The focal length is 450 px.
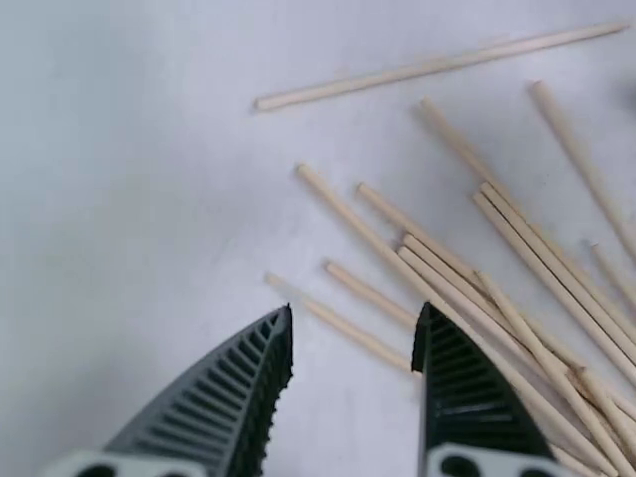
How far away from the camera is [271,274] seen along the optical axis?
0.213 m

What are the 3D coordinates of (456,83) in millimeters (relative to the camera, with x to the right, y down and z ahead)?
(68, -76, 223)

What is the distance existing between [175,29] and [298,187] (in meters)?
0.109

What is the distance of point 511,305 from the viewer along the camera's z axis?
20.2 centimetres

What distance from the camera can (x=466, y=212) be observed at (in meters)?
0.212

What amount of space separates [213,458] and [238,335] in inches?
1.36

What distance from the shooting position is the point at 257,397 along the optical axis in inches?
3.77

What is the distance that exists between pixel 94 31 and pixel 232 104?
0.288 ft

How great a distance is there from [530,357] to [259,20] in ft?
0.690

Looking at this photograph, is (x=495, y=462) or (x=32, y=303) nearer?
(x=495, y=462)

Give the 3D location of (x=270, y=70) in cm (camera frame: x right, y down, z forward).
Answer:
(-2.4, -8.6, 23.1)

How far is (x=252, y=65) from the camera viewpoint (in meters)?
0.232

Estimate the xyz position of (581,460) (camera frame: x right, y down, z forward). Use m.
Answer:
(0.111, 0.094, 0.190)

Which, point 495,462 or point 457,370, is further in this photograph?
point 457,370

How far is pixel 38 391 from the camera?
21.1 centimetres

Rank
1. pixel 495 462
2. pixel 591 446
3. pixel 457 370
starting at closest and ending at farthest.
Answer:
1. pixel 495 462
2. pixel 457 370
3. pixel 591 446

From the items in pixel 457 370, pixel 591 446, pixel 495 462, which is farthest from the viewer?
pixel 591 446

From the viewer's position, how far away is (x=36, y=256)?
222 millimetres

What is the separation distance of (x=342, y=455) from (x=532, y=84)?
0.195 metres

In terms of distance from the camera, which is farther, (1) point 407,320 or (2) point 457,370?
(1) point 407,320

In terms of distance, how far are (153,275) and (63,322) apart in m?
0.048

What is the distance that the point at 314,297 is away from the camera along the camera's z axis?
0.210 m

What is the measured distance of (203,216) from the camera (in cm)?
22.0
